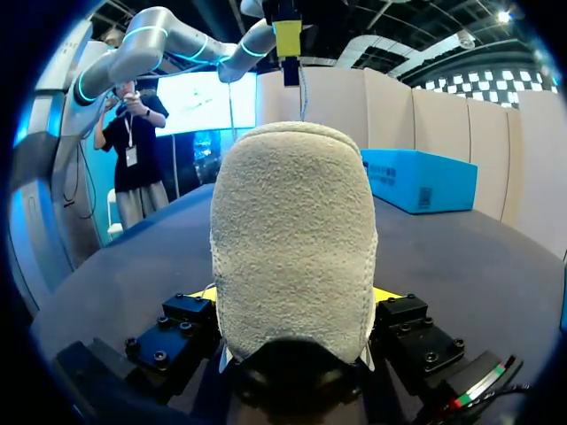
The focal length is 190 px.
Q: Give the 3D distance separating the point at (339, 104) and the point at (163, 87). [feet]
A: 5.8 feet
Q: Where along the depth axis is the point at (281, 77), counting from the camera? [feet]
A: 5.2 feet
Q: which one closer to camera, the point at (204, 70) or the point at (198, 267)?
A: The point at (198, 267)
